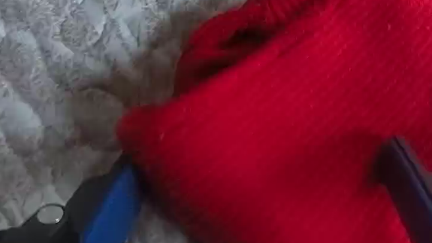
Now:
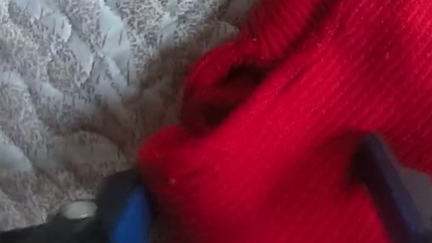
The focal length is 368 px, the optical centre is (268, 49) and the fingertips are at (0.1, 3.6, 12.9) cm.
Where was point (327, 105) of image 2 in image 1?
[331, 70]
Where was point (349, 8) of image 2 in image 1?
out of view
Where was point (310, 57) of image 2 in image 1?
[313, 23]
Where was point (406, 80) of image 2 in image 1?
[407, 50]
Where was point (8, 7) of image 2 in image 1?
out of view
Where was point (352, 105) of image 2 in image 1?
[355, 72]
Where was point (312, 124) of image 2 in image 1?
[315, 88]
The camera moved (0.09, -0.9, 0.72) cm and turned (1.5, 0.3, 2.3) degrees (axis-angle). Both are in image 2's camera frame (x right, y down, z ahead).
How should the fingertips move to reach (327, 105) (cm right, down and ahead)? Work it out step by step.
In image 1: (331, 70)
Lens distortion: small
Corrected for the turn = (331, 70) rotated by (-1.5, -0.3, -2.3) degrees = (330, 77)
Parallax in y = 77 - 105 = -28 px
Pixels from centre = 77 - 49 = 28 px
Depth = (focal length * move down - pixels from centre * move ahead) / parallax = (368 * (-0.9) - 28 * 0.72) / (-28) = (-331.2 - 20.16) / (-28) = -351.36 / (-28) = 12.5 cm
Right of the camera = (x - centre x) * depth / focal length = (327 - 268) * 12.5 / 368 = 2.0 cm
Down from the camera = (y - centre y) * depth / focal length = (105 - 49) * 12.5 / 368 = 1.9 cm
From the fingertips = (right, down, depth) - fingertips = (2.0, 1.9, 12.5) - (0.1, 3.6, 12.9) = (1.9, -1.7, -0.4) cm
If I closed now, would that point be between the fingertips? maybe
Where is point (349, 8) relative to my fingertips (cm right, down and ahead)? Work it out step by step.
In image 1: out of view, so can't triangulate
Depth by eye ≈ 12.8 cm
Right of the camera = (x - centre x) * depth / focal length = (349 - 268) * 12.8 / 368 = 2.8 cm
Down from the camera = (y - centre y) * depth / focal length = (8 - 49) * 12.8 / 368 = -1.4 cm
From the fingertips = (right, down, depth) - fingertips = (2.8, -1.4, 12.8) - (0.1, 3.6, 12.9) = (2.7, -5.0, -0.1) cm
If I closed now, would that point be between the fingertips? no
